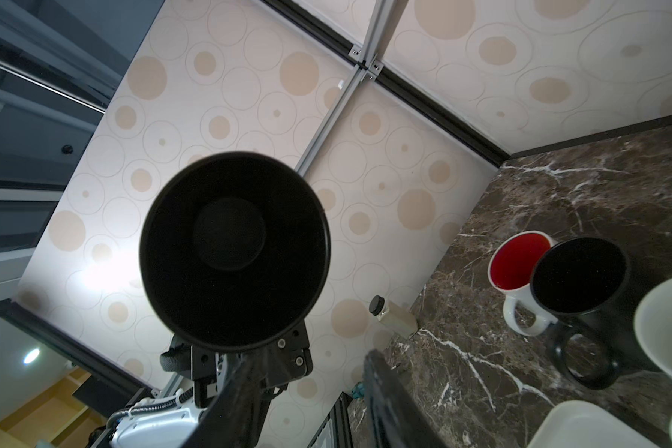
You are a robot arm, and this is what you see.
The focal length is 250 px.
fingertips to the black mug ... 34 cm.
